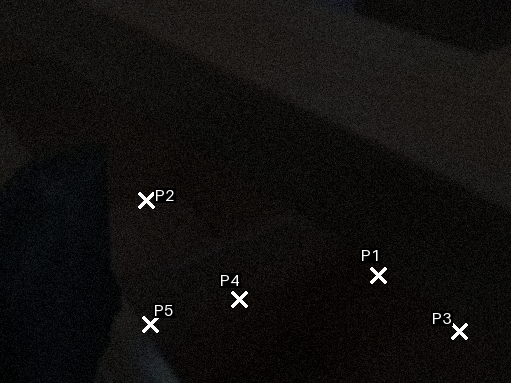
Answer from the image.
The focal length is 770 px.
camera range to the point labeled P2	10.1 in.
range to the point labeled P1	7.6 in.
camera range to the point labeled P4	7.4 in.
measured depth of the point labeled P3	7.0 in.
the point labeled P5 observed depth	6.6 in.
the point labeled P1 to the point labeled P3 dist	1.0 in.
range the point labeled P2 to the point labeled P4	3.2 in.
